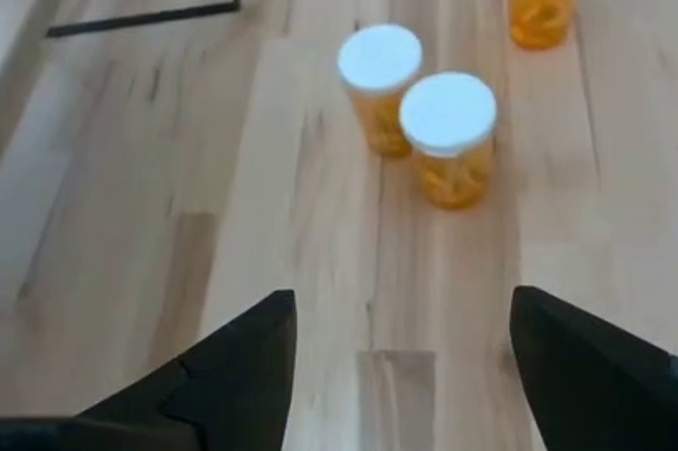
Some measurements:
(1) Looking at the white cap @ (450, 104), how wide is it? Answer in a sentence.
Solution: I'd estimate 1.8 inches.
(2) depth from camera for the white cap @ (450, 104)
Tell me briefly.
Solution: Depth: 10.1 inches.
